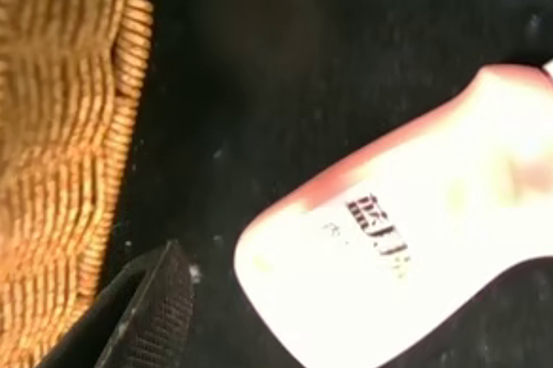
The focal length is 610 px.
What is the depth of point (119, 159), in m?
0.179
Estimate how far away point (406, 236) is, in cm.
15.1
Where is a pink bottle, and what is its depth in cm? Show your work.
Location: (423, 219)
Endpoints: (413, 119), (508, 267)
Span in the image = √((508 − 413)² + (267 − 119)²) = 176 px
Physical span ≈ 4.5 cm
Depth = focal length × physical span / span in the image = 610 × 4.5 / 176 = 15.6 cm
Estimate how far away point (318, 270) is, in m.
0.156
